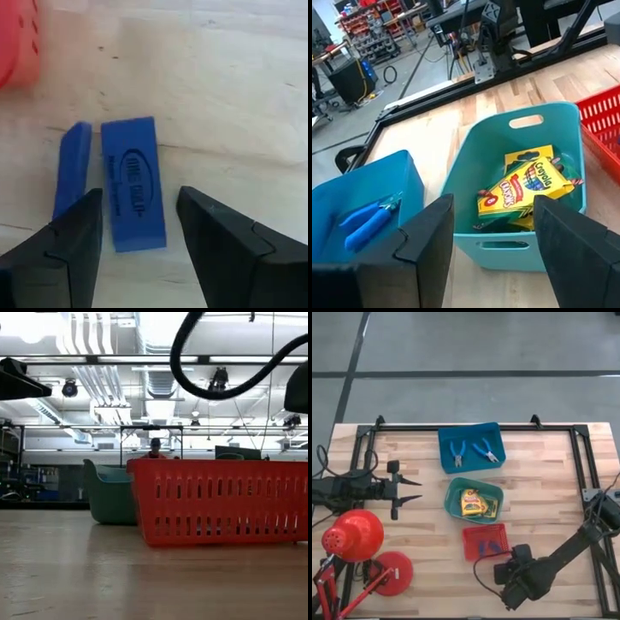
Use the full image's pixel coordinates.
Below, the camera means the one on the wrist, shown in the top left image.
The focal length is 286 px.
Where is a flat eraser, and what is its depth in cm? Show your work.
Location: (133, 182)
Edges: (125, 119), (139, 249)
Apparent span = √((139 − 125)² + (249 − 119)²) = 131 px
Real span ≈ 4.9 cm
Distance from the camera = focal length × real span / apparent span = 286 × 4.9 / 131 = 10.7 cm
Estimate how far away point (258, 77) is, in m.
0.11
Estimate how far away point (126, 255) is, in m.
0.11
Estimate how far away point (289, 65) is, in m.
0.10
